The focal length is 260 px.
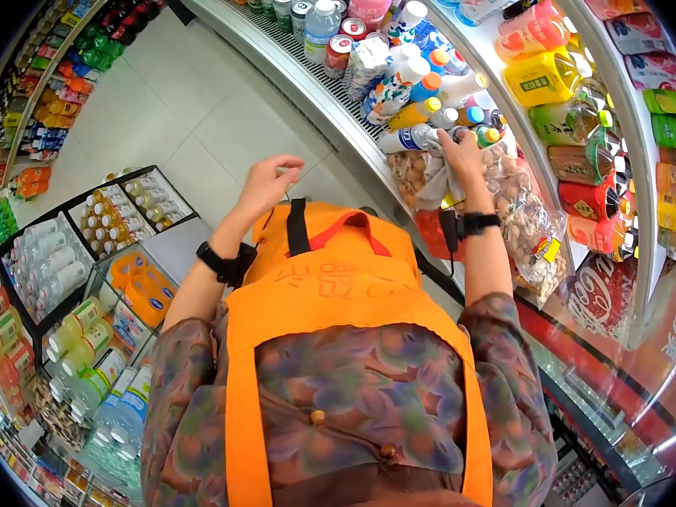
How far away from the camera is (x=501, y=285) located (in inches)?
12.26

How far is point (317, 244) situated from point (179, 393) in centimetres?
27.4

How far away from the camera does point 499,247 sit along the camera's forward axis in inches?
12.89

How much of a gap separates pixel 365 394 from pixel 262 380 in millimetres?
77

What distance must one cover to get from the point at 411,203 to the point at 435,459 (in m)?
0.598

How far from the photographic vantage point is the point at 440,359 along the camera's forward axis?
0.600 ft

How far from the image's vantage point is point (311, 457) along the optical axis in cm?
11.8

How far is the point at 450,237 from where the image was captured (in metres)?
0.393

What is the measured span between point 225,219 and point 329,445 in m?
0.307

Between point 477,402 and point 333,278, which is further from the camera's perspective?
point 333,278

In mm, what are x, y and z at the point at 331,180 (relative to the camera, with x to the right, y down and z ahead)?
(-29, -334, 1152)

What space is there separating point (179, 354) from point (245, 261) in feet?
0.590

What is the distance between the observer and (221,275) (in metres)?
0.337

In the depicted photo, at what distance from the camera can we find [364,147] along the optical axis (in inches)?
24.90

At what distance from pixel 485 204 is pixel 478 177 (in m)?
0.045

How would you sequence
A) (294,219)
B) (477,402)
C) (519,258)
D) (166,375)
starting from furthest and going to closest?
(519,258), (294,219), (166,375), (477,402)

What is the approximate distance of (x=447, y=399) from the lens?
0.157 meters

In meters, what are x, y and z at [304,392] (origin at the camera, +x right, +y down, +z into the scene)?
(-0.021, 0.088, 0.147)

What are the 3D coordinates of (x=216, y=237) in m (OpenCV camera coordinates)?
(-0.166, -0.023, 0.328)

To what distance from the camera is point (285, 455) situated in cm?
11.9

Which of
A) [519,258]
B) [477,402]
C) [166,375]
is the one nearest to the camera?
[477,402]

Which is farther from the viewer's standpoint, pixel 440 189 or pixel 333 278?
pixel 440 189

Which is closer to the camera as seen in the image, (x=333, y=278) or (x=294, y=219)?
(x=333, y=278)
